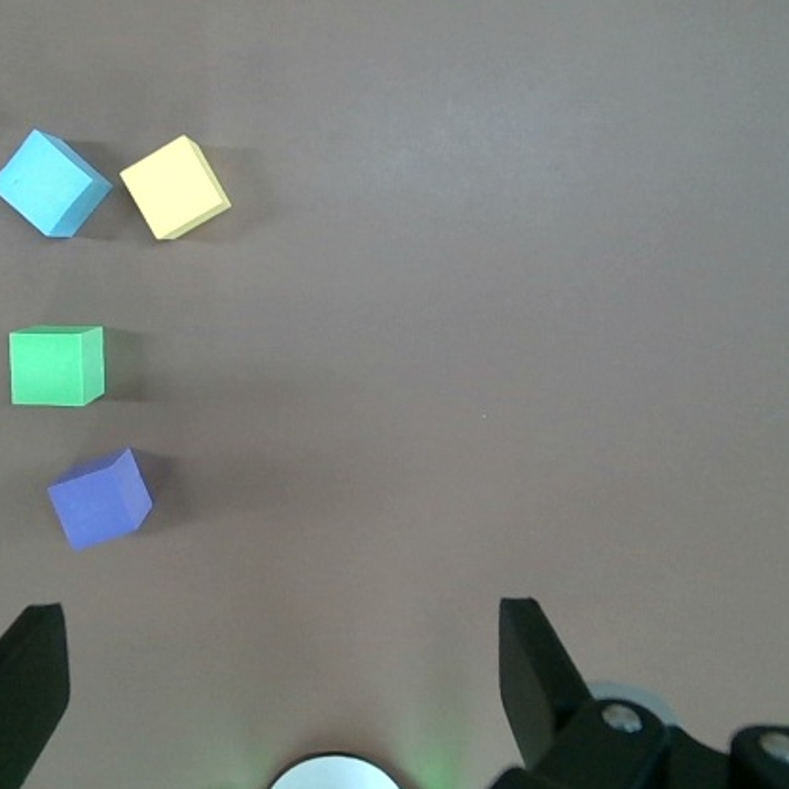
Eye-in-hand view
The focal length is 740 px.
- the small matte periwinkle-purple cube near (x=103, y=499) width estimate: 3 inches
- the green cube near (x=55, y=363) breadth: 3 inches
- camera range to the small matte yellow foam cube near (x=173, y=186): 23 inches
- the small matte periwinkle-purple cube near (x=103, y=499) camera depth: 24 inches
